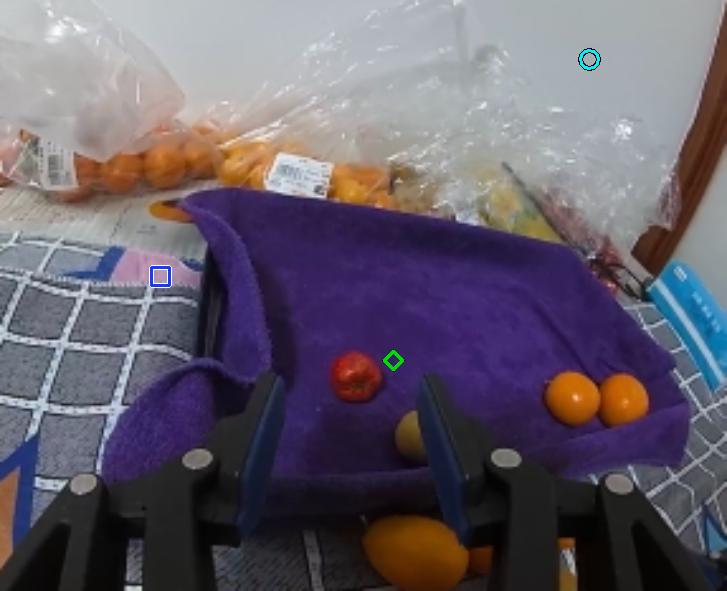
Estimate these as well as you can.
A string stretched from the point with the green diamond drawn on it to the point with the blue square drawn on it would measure 150 millimeters.
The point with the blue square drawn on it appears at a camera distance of 220 millimeters.
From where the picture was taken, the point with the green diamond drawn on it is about 223 millimeters away.
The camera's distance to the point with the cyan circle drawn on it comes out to 385 millimeters.
